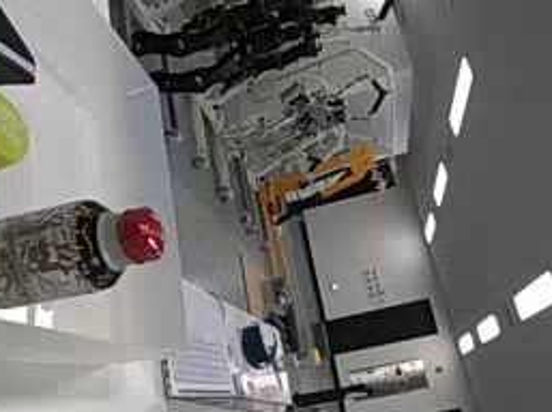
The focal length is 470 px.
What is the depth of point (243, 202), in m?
5.171
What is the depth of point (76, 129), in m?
0.531
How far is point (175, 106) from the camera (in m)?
3.561
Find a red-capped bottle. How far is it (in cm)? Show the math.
Pixel: (67, 247)
Endpoints: (65, 203), (82, 294)
Span in the image = sqrt((82 - 65)**2 + (294 - 203)**2) = 93 px
Real span ~ 6.1 cm
Distance from the camera = focal length * real span / span in the image = 470 * 6.1 / 93 = 30.8 cm
